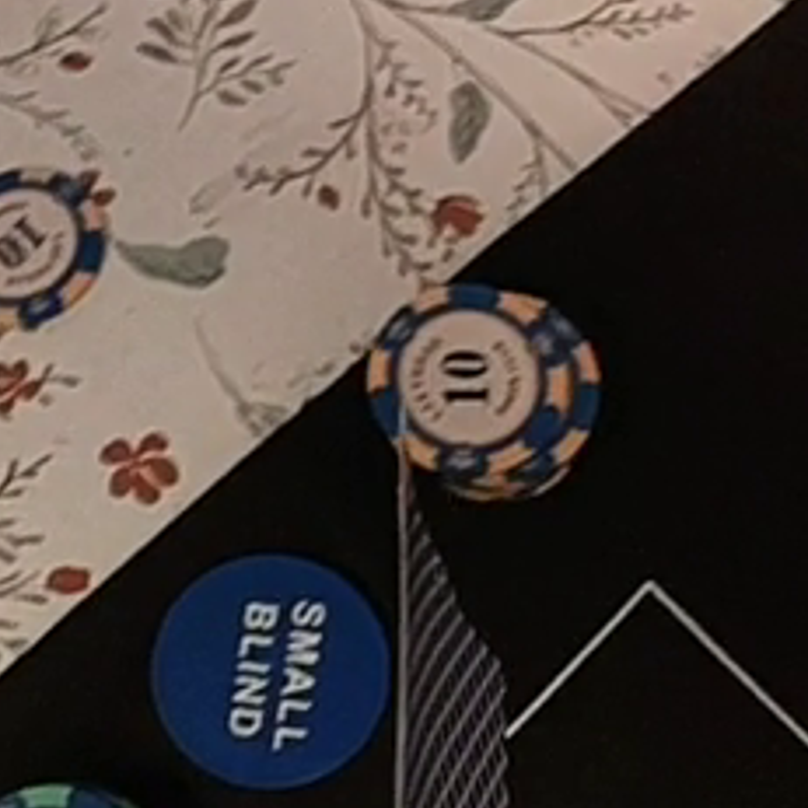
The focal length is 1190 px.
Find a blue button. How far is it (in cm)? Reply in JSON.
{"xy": [274, 680], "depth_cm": 23.7}
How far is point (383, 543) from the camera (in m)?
0.250
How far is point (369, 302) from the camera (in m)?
0.270
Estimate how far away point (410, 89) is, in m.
0.287
